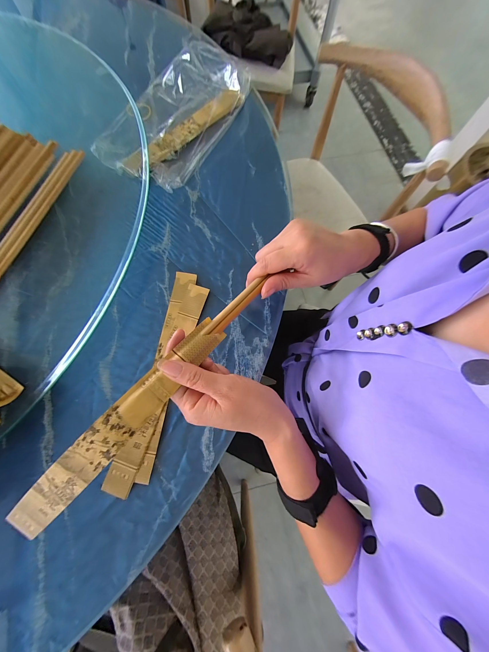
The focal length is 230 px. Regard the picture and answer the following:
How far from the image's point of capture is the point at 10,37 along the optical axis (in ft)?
1.54

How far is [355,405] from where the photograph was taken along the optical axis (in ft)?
0.69

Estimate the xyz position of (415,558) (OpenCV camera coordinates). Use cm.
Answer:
(12.5, 17.0, 16.7)

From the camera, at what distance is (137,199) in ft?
1.22

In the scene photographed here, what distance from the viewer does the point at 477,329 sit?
0.16 meters

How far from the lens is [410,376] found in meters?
0.18

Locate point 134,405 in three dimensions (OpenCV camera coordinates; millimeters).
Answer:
(-90, 65, 188)

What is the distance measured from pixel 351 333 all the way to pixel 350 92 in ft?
6.76

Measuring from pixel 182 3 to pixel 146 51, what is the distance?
171.8 centimetres

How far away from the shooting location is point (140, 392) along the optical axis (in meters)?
0.19

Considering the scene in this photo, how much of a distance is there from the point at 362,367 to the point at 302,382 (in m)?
0.19

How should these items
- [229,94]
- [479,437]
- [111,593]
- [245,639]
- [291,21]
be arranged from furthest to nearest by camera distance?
[291,21] > [229,94] > [245,639] > [111,593] > [479,437]

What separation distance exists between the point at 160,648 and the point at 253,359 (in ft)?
1.55

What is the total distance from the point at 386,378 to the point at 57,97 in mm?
710

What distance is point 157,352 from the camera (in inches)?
11.91

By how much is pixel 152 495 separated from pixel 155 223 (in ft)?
1.22

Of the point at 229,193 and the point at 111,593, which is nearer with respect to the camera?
the point at 111,593

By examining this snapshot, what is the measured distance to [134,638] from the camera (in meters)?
0.35

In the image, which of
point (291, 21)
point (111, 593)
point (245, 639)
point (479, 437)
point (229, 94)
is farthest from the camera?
point (291, 21)

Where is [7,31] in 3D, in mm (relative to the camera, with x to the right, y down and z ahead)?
(-484, -601, 468)

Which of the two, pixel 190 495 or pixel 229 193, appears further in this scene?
pixel 229 193

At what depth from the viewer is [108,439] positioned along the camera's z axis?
179mm
